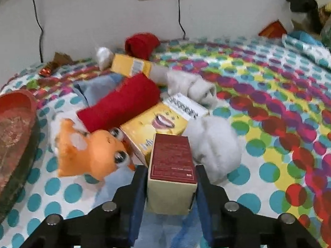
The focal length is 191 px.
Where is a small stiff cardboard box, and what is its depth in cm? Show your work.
Pixel: (172, 172)
Endpoints: (148, 172), (195, 176)
Size in the image = sqrt((195 - 148)^2 + (176 - 172)^2) = 47 px
True size ≈ 2.5 cm
Distance = focal length * true size / size in the image = 191 * 2.5 / 47 = 10.2 cm
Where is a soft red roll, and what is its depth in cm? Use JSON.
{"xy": [123, 104], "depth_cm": 20.8}
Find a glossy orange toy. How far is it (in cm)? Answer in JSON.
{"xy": [94, 153], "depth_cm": 15.7}
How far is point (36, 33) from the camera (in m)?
0.365
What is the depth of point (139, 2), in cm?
36.3
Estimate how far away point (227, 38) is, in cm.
42.8
